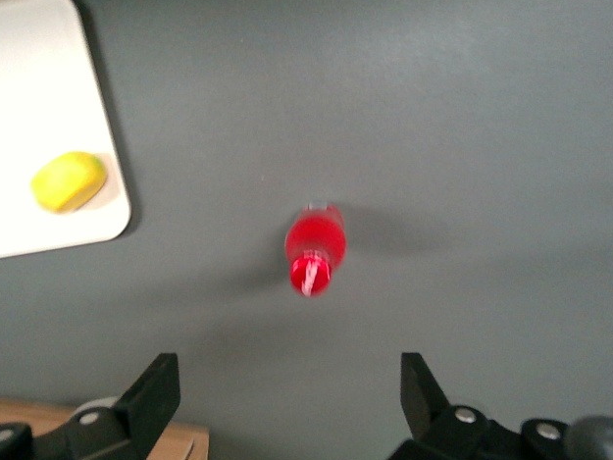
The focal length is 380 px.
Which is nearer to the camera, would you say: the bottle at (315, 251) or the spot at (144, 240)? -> bottle at (315, 251)
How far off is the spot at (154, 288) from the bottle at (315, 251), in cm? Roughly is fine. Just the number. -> 26
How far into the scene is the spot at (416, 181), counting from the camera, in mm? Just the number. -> 402
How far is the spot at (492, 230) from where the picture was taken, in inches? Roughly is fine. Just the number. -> 16
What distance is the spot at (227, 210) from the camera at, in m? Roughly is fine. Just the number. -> 0.42
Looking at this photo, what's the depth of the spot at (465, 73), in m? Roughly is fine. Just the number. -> 0.38
